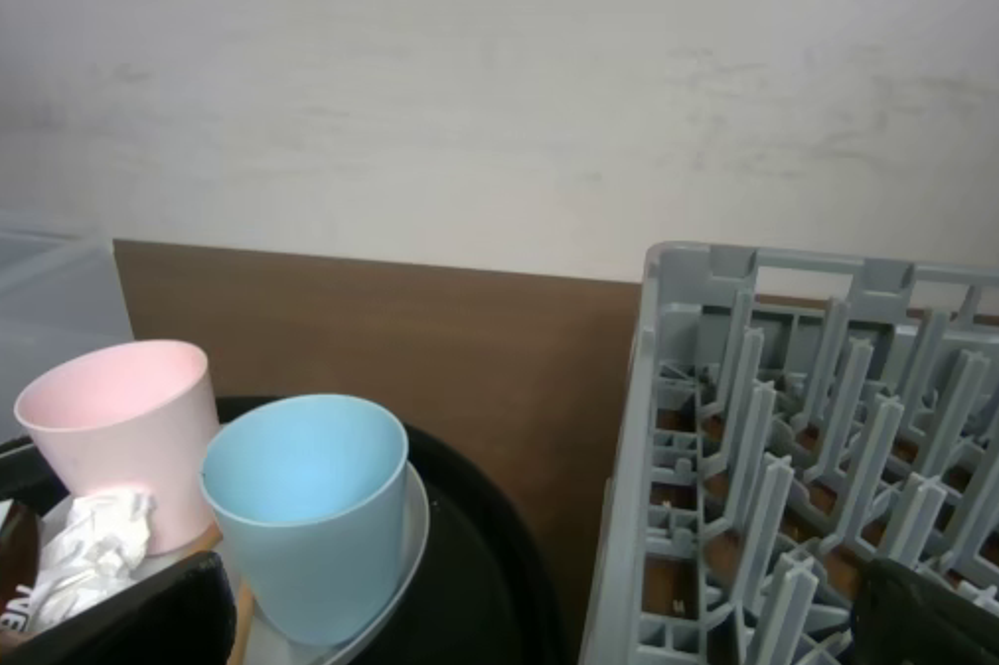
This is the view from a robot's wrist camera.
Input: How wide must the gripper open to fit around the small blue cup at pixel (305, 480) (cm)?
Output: 6.3 centimeters.
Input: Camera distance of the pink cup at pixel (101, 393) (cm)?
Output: 30.8 centimeters.
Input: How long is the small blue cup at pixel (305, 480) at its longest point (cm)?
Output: 9.7 centimeters.
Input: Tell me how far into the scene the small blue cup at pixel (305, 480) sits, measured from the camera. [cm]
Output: 27.9 centimeters.
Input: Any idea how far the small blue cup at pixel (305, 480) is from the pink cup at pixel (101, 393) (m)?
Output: 0.119 meters.
